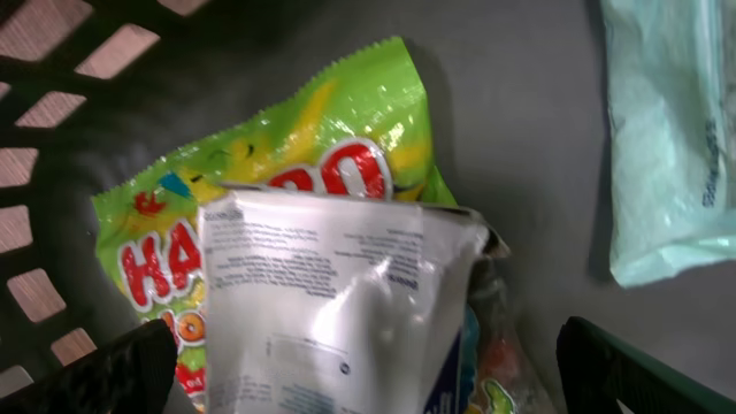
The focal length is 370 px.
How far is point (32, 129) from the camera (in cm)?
12.5
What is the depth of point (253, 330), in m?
0.110
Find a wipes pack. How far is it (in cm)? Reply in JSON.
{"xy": [338, 271], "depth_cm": 10.2}
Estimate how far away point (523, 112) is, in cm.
12.3
